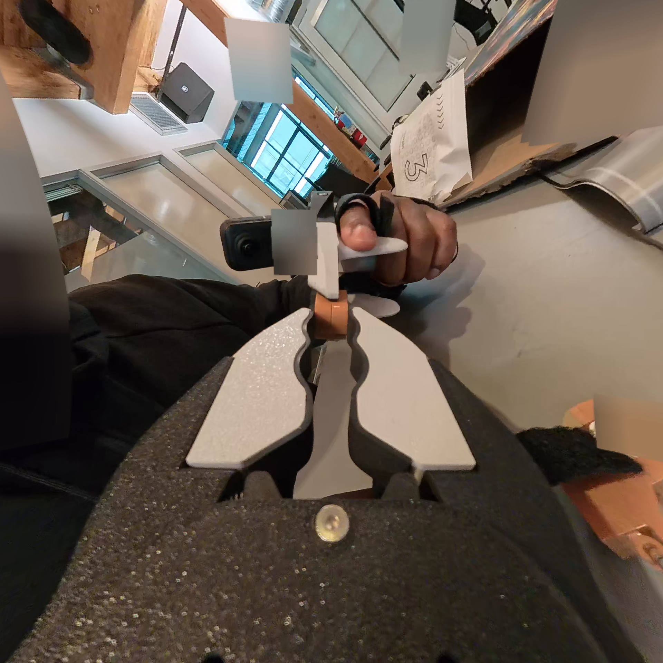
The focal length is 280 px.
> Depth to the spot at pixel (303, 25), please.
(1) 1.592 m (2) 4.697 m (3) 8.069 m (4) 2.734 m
2
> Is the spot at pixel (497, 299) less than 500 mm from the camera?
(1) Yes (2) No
1
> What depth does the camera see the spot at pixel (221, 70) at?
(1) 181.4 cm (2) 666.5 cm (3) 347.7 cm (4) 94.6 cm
3
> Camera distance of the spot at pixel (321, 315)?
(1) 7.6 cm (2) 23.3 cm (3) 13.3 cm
3
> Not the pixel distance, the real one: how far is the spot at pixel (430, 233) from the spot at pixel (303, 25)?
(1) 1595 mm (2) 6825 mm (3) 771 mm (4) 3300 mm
2
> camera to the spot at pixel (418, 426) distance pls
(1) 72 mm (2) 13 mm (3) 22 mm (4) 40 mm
1
